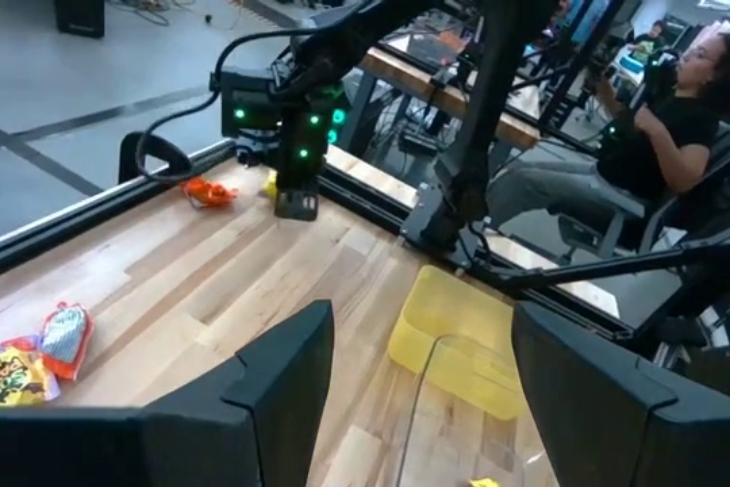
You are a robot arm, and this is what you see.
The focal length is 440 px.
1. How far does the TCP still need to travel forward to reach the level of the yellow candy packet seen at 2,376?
Still 18.5 centimeters.
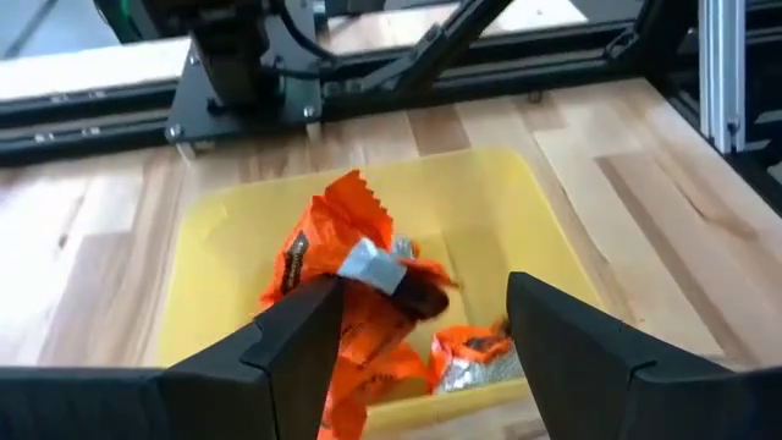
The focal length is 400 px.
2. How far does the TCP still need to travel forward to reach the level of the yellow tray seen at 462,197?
Still 14.5 centimeters.
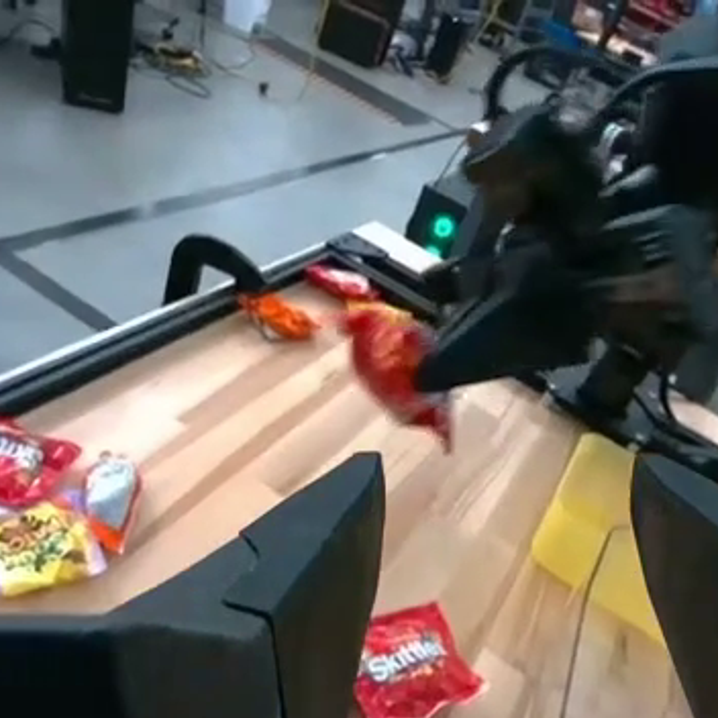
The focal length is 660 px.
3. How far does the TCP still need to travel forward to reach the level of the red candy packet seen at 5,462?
Still 27.4 centimeters.
